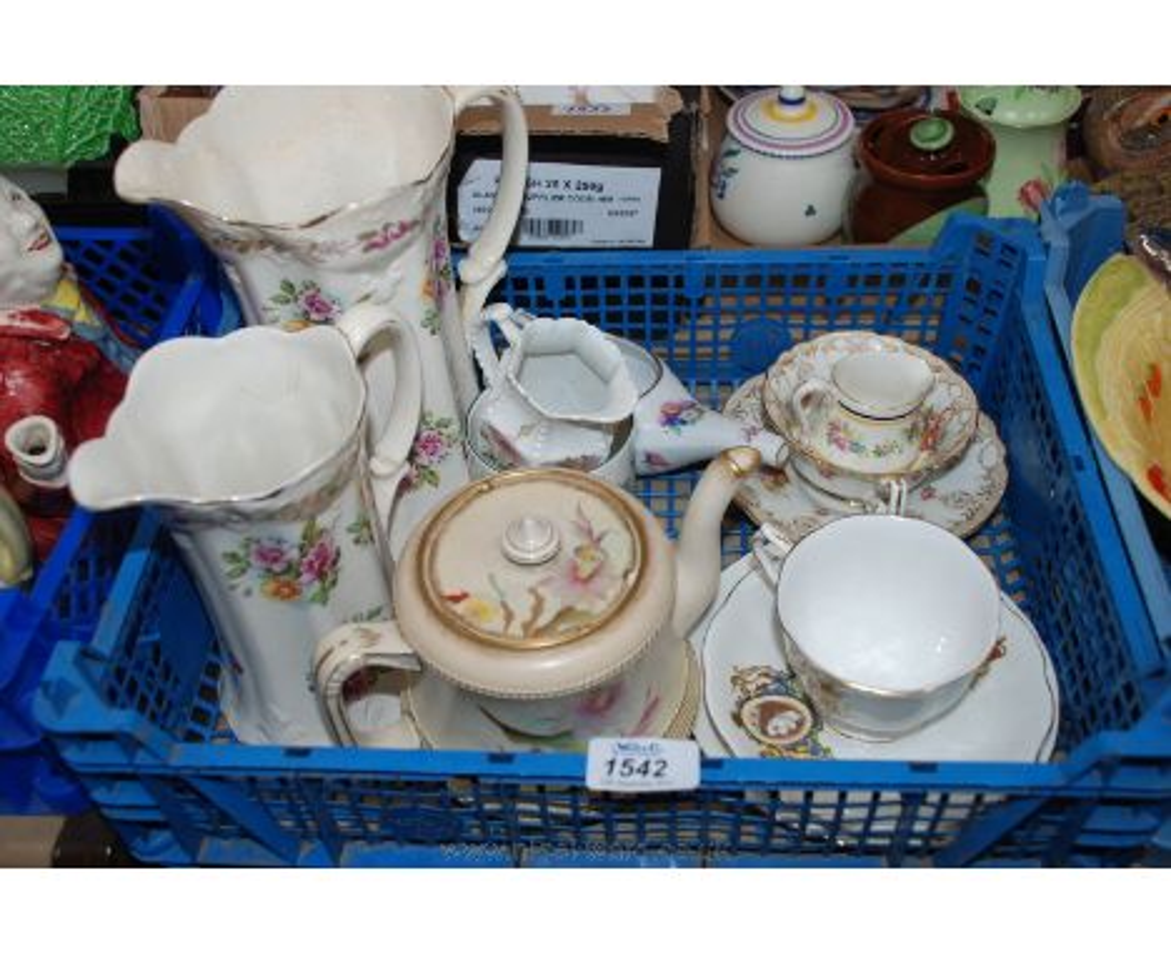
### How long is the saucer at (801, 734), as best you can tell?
16.1 centimeters, roughly.

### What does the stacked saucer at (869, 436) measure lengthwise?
Around 13.9 centimeters long.

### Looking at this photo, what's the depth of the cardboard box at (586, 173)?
99.8 centimeters.

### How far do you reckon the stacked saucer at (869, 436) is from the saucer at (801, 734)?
About 15.1 centimeters apart.

